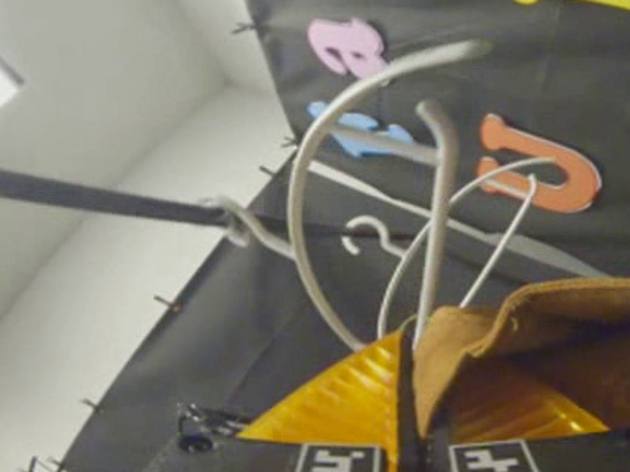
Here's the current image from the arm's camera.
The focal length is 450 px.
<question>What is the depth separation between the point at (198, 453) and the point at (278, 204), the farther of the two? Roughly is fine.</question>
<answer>135 cm</answer>
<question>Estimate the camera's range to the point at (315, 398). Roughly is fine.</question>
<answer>11 cm</answer>
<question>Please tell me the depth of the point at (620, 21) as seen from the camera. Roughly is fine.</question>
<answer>48 cm</answer>
